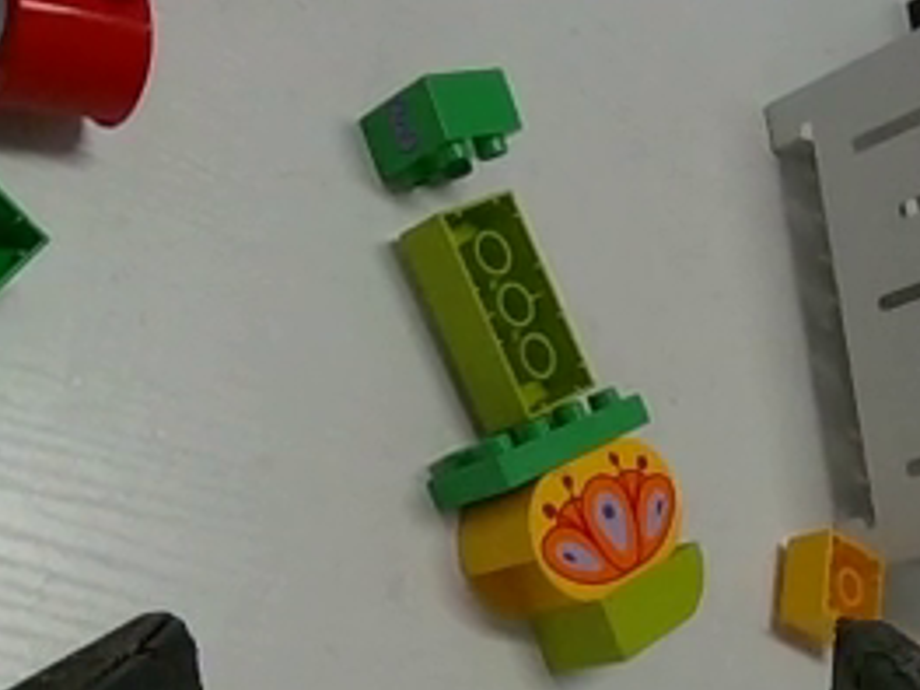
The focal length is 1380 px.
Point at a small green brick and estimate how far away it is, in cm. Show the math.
Pixel: (435, 124)
Edge pixels: (367, 153), (511, 99)
Apparent span = sqrt((511 - 367)^2 + (153 - 99)^2) = 154 px
True span: about 4.4 cm
Distance from the camera = focal length * true span / apparent span = 1380 * 4.4 / 154 = 39.4 cm
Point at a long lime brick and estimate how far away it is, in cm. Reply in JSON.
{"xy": [501, 306], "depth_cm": 39.4}
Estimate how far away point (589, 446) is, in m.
0.392
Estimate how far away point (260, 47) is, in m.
0.381
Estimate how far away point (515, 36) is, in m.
0.453
